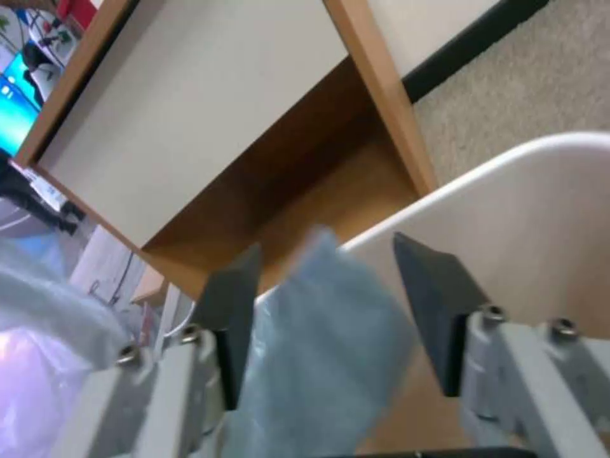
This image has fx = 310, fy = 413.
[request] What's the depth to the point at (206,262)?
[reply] about 57.1 cm
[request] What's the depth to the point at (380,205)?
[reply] about 49.9 cm
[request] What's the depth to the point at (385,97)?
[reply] about 33.5 cm
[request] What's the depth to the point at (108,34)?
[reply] about 29.2 cm
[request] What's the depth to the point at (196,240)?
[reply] about 56.8 cm
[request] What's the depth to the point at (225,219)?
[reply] about 65.7 cm
